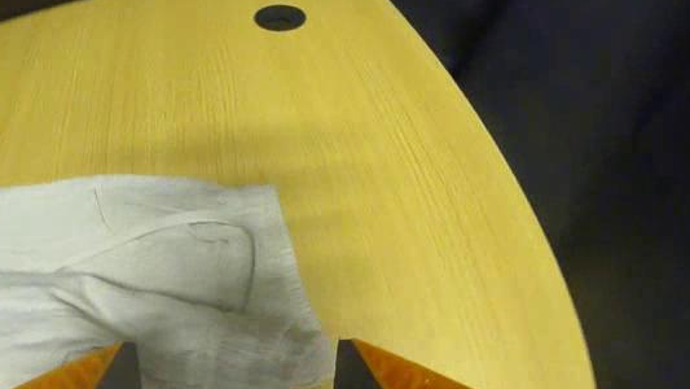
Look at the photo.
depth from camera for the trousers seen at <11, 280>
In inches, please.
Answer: 8.3 inches
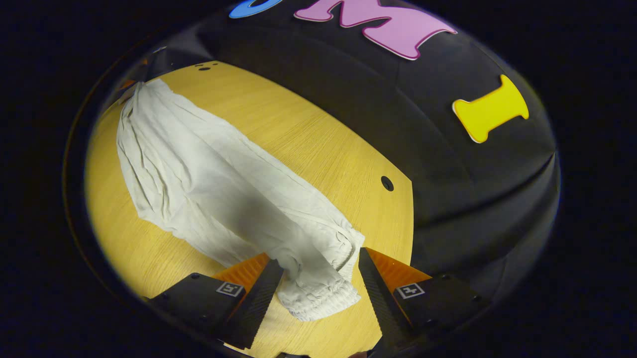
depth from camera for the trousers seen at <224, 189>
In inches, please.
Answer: 8.0 inches
